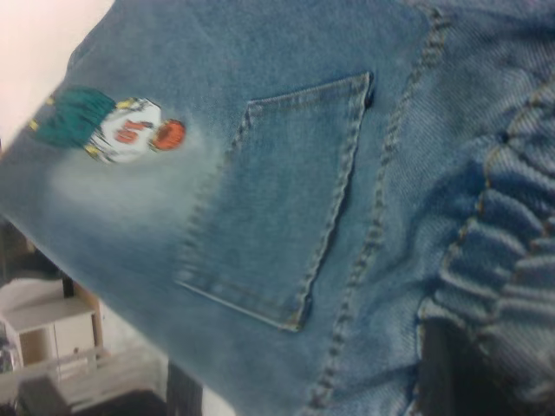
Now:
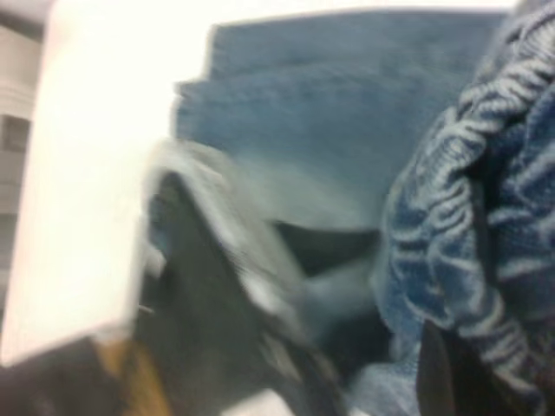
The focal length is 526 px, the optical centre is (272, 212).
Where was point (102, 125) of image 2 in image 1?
out of view
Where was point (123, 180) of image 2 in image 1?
out of view
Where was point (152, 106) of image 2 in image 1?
out of view
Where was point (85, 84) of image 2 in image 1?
out of view
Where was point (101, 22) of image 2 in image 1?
out of view
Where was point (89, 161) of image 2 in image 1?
out of view
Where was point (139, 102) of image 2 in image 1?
out of view
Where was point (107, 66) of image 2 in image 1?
out of view
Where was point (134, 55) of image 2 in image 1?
out of view
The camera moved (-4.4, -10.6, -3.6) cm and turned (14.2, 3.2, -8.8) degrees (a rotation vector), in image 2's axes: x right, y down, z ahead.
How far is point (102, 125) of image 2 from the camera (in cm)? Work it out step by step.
Same point in image 1: out of view, so can't triangulate
Depth by eye: about 68.0 cm
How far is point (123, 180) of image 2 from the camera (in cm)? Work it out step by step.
Same point in image 1: out of view, so can't triangulate
Depth by eye: about 61.9 cm
